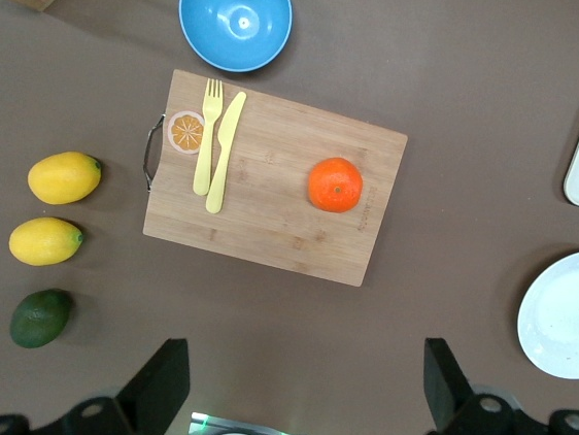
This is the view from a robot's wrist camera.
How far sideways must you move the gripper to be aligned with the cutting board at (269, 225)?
8.3 cm left
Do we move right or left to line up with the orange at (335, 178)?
right
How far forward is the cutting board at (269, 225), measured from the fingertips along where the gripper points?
41.7 cm
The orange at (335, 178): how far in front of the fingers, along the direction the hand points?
35.0 cm
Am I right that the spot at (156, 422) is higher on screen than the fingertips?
no
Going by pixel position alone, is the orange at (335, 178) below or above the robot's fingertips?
above
